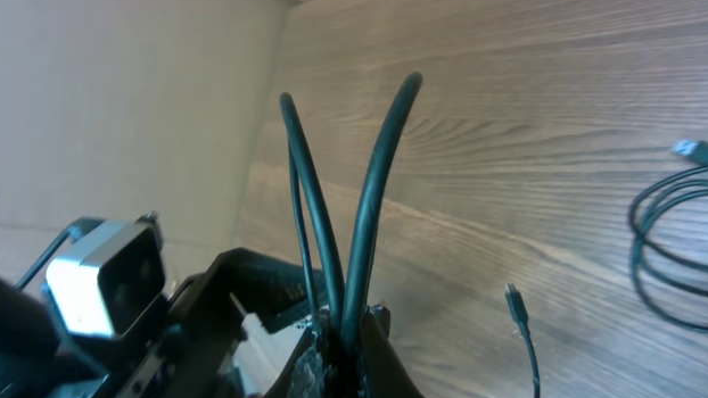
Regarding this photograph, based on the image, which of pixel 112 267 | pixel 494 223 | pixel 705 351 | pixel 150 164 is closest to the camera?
pixel 112 267

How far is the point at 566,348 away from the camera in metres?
0.336

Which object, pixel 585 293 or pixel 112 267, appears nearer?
pixel 112 267

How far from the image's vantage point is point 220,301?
23.7cm

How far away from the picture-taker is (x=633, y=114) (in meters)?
0.324

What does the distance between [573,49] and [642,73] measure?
7.1 centimetres

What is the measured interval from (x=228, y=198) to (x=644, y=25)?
80.6cm

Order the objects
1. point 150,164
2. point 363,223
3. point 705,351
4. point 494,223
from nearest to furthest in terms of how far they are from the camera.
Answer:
point 363,223 < point 705,351 < point 494,223 < point 150,164

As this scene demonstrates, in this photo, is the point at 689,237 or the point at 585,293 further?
the point at 585,293

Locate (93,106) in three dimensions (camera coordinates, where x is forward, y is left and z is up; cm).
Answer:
(68.6, 48.8, 17.4)

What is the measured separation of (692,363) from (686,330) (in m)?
0.023

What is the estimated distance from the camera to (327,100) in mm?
693

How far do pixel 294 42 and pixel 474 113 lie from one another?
53.8 cm

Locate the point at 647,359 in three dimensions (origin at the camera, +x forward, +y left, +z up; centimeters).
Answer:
(29.2, -23.4, -12.8)

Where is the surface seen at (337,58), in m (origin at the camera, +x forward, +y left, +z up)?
(0.690, 0.030, 0.264)

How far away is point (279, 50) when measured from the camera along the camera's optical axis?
882 millimetres

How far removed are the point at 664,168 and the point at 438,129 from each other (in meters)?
0.243

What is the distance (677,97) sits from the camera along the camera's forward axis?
0.303m

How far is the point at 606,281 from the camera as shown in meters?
0.320

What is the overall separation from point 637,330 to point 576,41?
277 millimetres

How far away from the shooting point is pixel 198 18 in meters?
0.766

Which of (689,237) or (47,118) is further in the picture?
(47,118)

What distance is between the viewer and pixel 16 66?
61.2 centimetres
